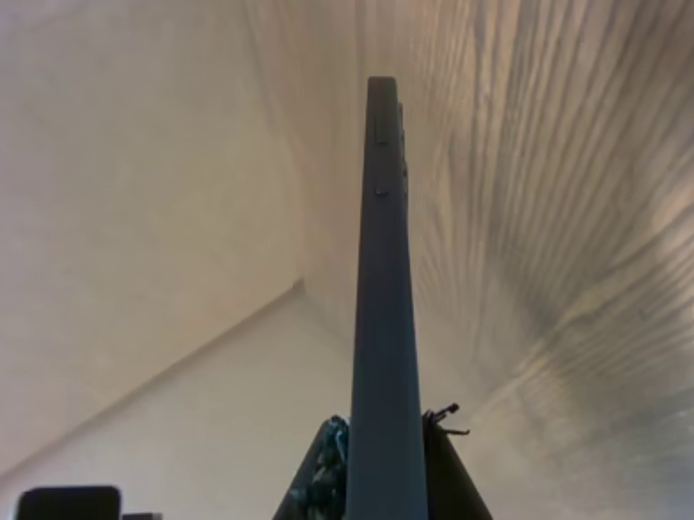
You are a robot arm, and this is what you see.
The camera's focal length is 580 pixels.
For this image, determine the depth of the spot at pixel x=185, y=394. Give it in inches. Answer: 40.6 in
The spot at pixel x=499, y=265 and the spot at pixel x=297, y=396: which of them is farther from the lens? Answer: The spot at pixel x=297, y=396
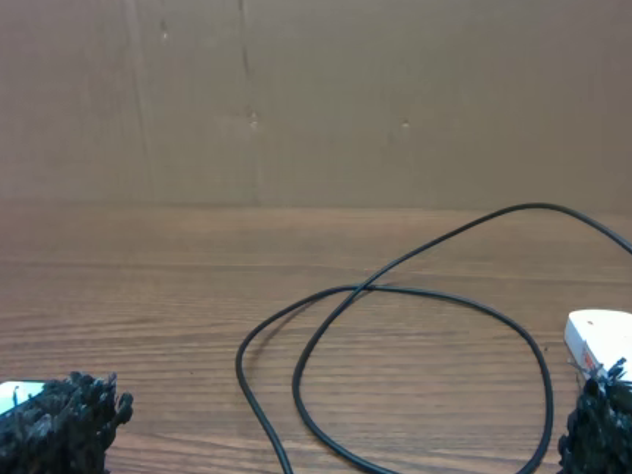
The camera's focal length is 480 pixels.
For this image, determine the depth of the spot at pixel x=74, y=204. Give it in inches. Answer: 27.7 in
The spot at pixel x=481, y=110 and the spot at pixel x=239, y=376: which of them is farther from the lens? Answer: The spot at pixel x=481, y=110
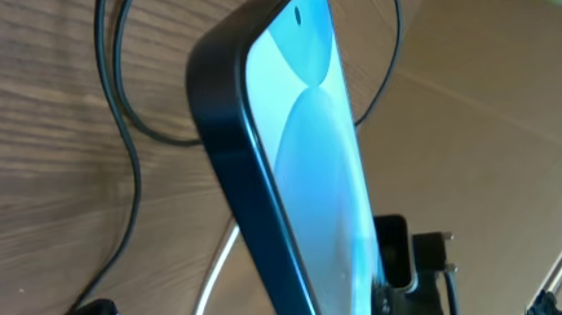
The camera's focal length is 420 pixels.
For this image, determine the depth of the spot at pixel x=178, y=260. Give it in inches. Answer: 17.9 in
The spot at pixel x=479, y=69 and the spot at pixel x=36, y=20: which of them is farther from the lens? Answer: The spot at pixel x=479, y=69
